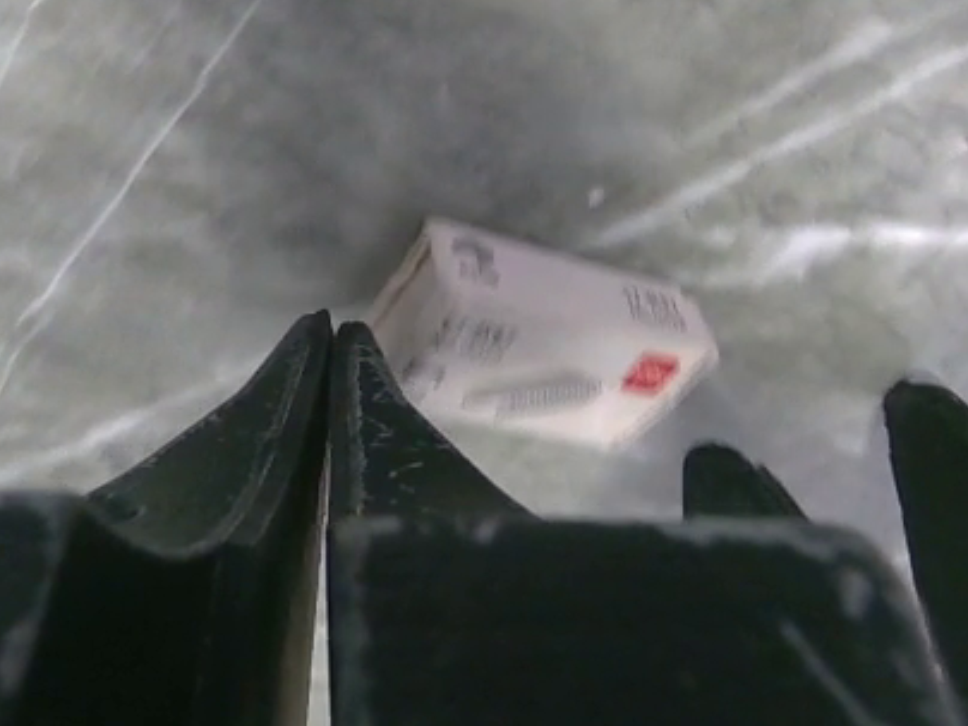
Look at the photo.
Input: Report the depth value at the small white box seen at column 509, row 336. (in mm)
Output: 149 mm
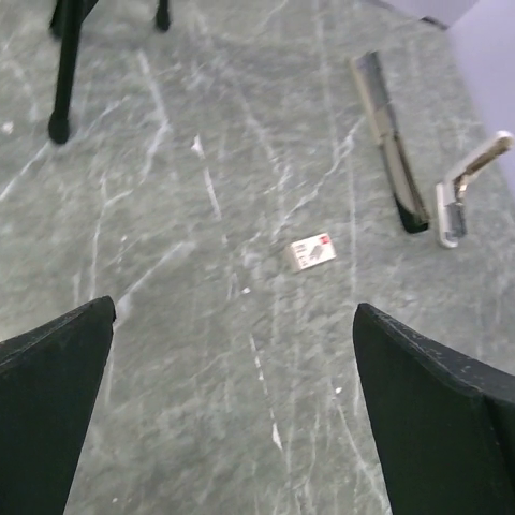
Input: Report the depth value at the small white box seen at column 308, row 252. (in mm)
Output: 460 mm
